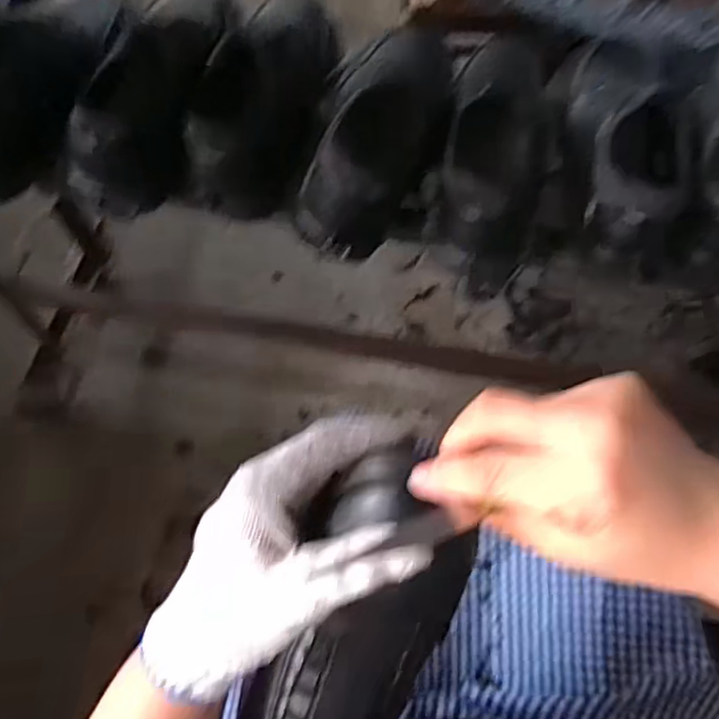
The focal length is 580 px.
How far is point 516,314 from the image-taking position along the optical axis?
119.7 centimetres

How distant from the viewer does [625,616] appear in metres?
0.479

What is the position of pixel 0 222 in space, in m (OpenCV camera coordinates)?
(-0.523, -0.202, 0.891)

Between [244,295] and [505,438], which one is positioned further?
[244,295]

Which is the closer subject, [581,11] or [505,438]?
[505,438]

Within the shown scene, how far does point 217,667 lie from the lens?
276 millimetres

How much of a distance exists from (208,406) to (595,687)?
0.873 m

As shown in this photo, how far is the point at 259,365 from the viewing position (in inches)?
46.99

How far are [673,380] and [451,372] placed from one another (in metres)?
0.472

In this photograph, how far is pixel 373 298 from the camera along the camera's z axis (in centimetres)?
122.6

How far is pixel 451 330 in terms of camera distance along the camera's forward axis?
1207 mm

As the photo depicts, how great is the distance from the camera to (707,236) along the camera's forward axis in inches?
19.82

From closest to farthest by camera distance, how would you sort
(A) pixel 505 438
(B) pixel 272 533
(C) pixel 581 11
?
(A) pixel 505 438 < (B) pixel 272 533 < (C) pixel 581 11

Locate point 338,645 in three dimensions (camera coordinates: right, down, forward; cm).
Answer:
(-1.0, 14.1, 29.1)

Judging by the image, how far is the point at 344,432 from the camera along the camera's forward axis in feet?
0.924

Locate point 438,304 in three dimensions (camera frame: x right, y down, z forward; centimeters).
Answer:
(17.0, -11.8, 123.2)

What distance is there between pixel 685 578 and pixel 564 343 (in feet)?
3.196

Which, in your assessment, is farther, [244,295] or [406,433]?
[244,295]

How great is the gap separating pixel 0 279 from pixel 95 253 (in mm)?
238

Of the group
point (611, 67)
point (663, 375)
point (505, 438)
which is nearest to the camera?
point (505, 438)

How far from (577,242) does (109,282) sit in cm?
92.5

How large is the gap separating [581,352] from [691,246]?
0.657 m

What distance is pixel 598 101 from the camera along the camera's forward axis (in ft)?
1.870
